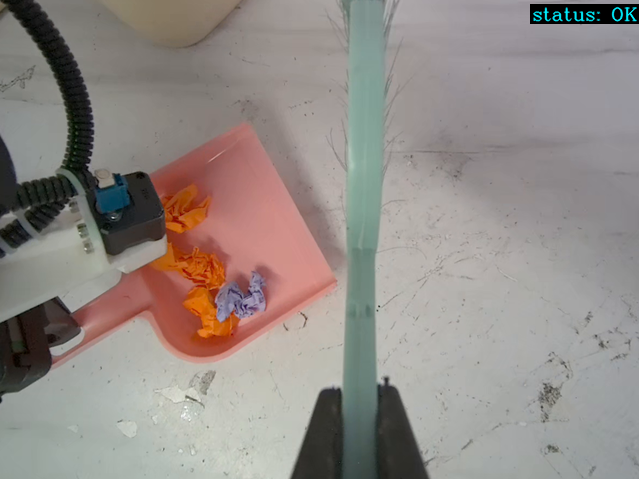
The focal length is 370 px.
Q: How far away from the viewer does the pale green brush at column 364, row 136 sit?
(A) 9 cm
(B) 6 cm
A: (A) 9 cm
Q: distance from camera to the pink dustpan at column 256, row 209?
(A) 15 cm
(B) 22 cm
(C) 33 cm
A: (C) 33 cm
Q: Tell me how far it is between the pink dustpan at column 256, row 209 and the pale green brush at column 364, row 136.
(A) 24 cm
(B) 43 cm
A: (A) 24 cm
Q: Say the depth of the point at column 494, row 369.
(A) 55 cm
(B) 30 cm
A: (B) 30 cm
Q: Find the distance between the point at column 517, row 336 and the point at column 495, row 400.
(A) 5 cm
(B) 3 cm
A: (A) 5 cm
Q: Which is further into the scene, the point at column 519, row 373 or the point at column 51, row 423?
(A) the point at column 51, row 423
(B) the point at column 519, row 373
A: (A) the point at column 51, row 423
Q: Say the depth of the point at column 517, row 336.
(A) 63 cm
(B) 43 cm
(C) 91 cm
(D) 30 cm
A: (D) 30 cm
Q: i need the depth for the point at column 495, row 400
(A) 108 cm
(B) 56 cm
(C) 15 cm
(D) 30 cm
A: (D) 30 cm
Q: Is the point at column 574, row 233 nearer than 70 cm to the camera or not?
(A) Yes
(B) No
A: (A) Yes
